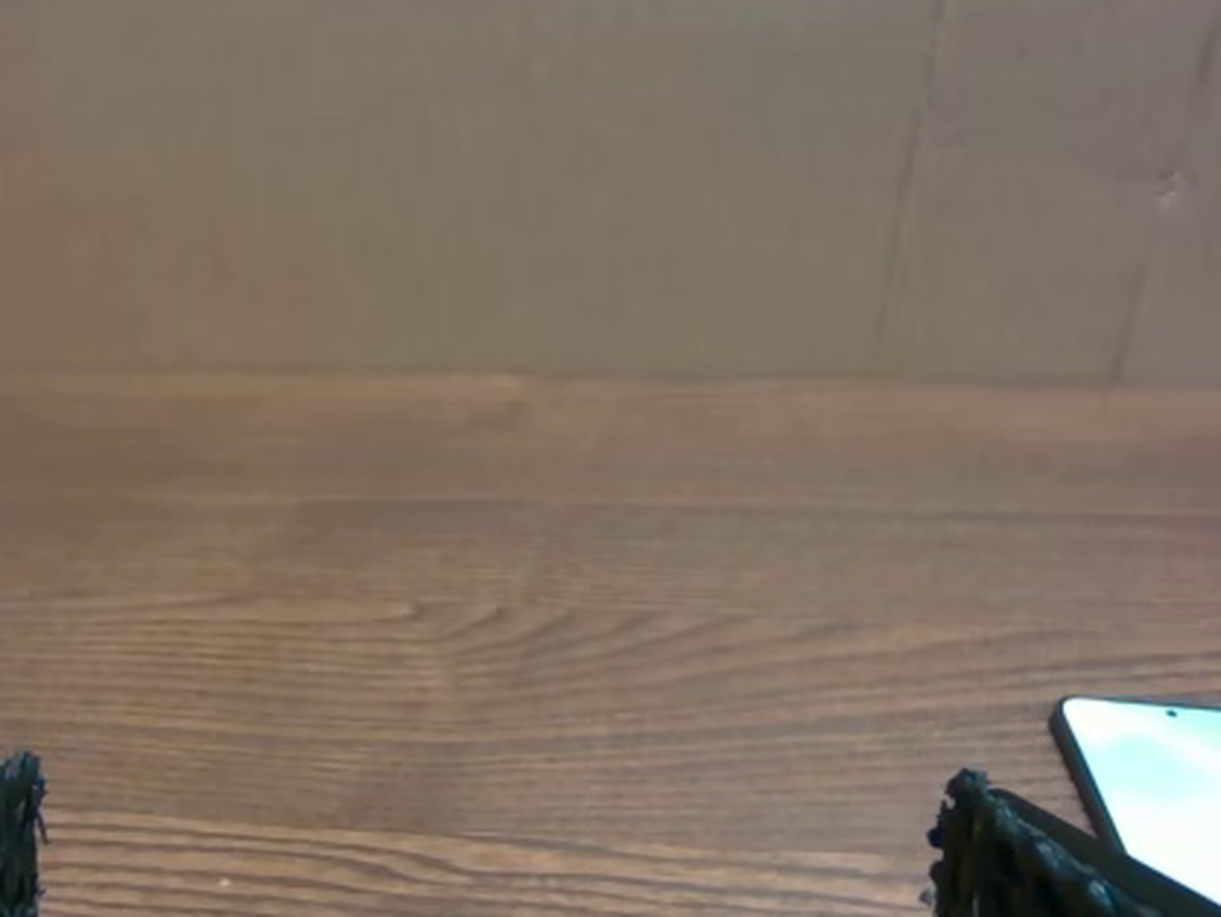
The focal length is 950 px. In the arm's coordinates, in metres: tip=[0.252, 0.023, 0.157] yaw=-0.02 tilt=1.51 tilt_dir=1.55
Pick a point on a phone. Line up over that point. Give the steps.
Phone: at (1213, 798)
Spot straight below the gripper: below the image
Offset right in the image ~ 0.223 m
Offset up in the image ~ 0.145 m
Image right, in the arm's axes = (cos(yaw), sin(yaw)) = (cos(-0.02), sin(-0.02)) = (1.000, -0.020)
Image up, in the arm's axes = (-sin(yaw), cos(yaw)) = (0.020, 1.000)
Move = offset right * image right + offset up * image up = 0.223 * (1.000, -0.020) + 0.145 * (0.020, 1.000) = (0.226, 0.141) m
Target = tip + move = (0.252, 0.023) + (0.226, 0.141) = (0.478, 0.164) m
Length of the move = sqrt(0.226**2 + 0.141**2) = 0.266 m
Lined up to begin with (within 0.02 m)? 0.266 >= 0.02, so no
